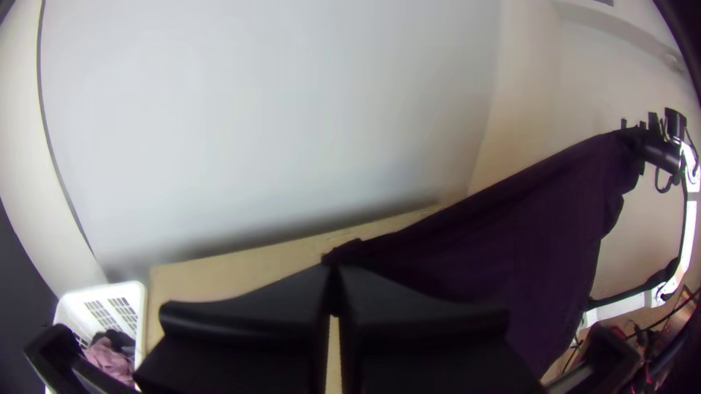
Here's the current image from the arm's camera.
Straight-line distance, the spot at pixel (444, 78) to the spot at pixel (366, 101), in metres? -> Just about 0.326 m.
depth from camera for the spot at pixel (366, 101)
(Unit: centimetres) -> 75.0 cm, roughly.
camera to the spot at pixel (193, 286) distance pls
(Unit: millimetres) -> 553 mm.
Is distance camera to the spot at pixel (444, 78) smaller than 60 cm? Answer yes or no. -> No.
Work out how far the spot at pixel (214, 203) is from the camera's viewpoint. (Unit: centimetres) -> Around 77.8 cm.
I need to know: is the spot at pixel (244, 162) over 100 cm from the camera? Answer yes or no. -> No.
